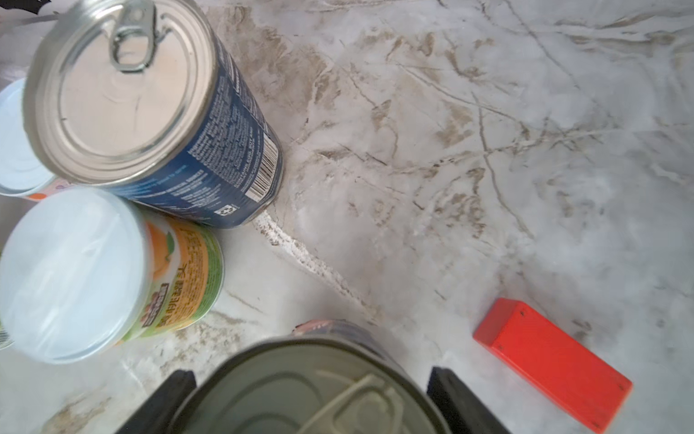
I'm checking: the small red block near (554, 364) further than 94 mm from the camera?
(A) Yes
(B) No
(A) Yes
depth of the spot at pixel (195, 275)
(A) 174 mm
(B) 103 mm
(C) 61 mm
(A) 174 mm
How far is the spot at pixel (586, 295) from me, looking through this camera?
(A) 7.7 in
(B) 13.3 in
(A) 7.7 in
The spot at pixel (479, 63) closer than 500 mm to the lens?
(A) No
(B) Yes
(B) Yes
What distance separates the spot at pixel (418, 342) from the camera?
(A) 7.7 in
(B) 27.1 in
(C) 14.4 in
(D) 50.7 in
(A) 7.7 in
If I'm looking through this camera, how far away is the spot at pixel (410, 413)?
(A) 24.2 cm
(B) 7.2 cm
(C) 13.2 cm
(B) 7.2 cm
